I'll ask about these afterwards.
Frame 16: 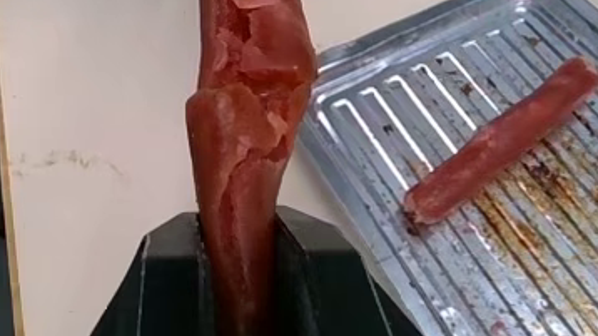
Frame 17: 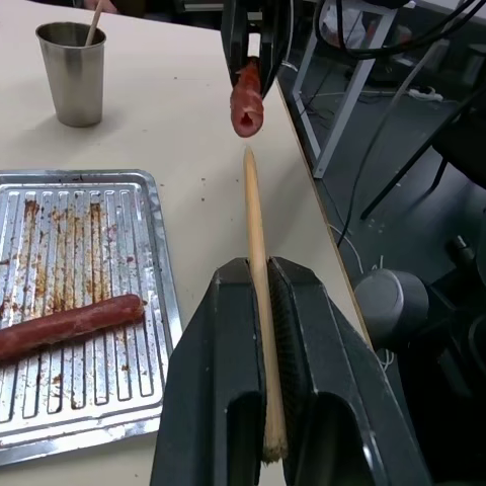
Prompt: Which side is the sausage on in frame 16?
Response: right

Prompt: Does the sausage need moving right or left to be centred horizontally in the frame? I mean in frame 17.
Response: right

